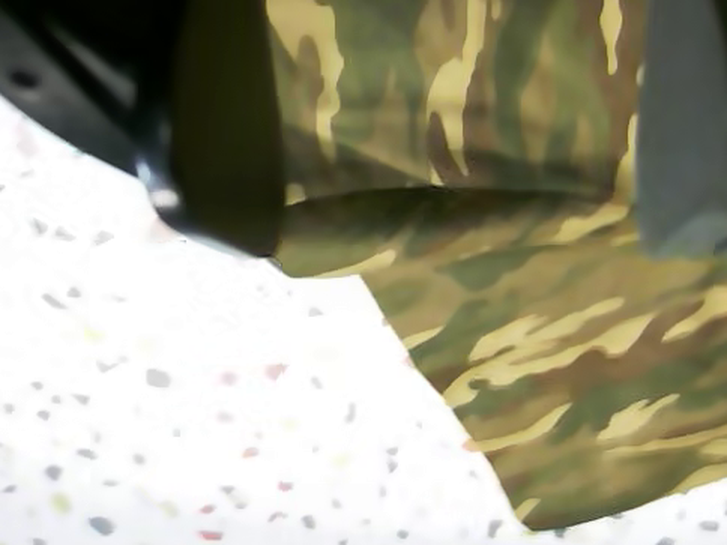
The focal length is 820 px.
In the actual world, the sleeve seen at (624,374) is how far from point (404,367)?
96 millimetres
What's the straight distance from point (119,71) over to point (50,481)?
401 millimetres
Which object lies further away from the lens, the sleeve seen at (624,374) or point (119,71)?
the sleeve seen at (624,374)
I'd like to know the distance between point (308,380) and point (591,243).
147 millimetres
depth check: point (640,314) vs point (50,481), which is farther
point (50,481)
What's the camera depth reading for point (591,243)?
314 millimetres
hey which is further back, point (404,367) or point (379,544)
point (379,544)
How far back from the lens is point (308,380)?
389 millimetres
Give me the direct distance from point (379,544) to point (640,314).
190 millimetres
